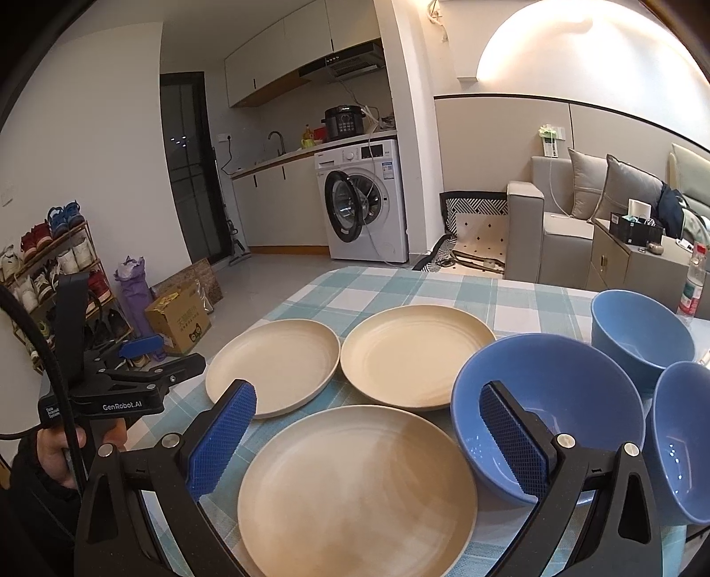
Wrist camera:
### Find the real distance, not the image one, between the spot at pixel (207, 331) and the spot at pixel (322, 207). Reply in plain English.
Looks like 1.17m.

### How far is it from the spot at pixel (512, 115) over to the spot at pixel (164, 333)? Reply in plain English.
Roughly 2.57m in a straight line.

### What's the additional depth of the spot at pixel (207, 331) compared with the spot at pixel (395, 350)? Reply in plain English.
by 1.03m

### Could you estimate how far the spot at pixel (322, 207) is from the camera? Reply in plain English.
I'd estimate 1.88m.

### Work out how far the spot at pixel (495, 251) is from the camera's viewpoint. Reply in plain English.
Close to 1.83m.

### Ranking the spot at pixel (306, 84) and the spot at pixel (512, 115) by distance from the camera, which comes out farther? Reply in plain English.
That would be the spot at pixel (306, 84).

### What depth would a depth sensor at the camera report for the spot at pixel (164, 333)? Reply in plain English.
Roughly 1.12m from the viewpoint.

